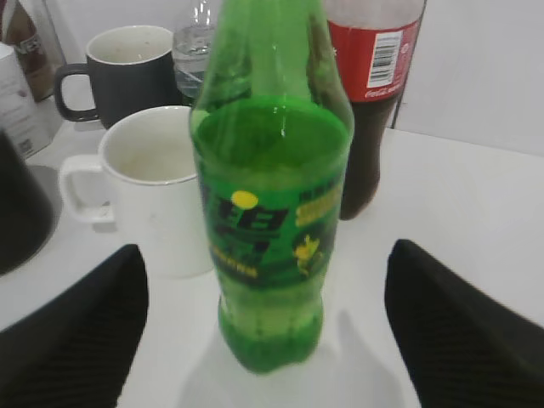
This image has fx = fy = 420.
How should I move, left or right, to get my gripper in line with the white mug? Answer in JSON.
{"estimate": "left"}
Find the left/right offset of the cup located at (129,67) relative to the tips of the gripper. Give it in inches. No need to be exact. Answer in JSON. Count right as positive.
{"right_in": -4}
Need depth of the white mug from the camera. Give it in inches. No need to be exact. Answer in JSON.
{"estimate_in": 12}
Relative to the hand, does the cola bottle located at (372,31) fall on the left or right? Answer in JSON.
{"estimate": "right"}
